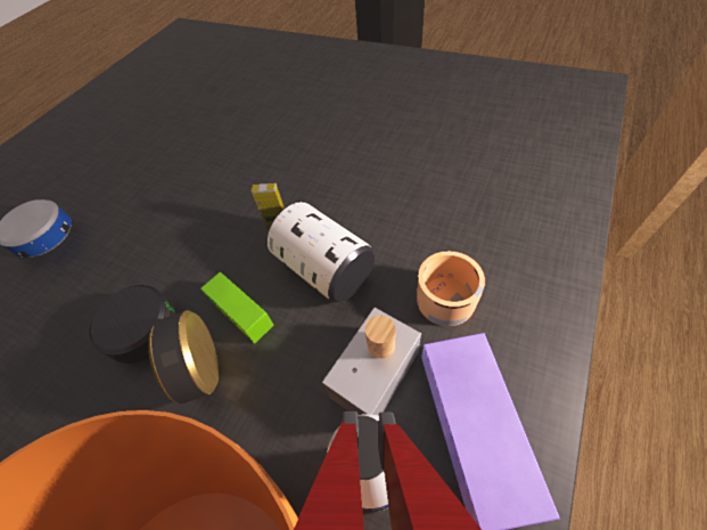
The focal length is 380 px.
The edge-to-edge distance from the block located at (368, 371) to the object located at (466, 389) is 0.5 cm.
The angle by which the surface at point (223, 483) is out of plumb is 20 degrees.
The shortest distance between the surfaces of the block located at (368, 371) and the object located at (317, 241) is 4.5 cm.
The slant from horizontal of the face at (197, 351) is 90 degrees.
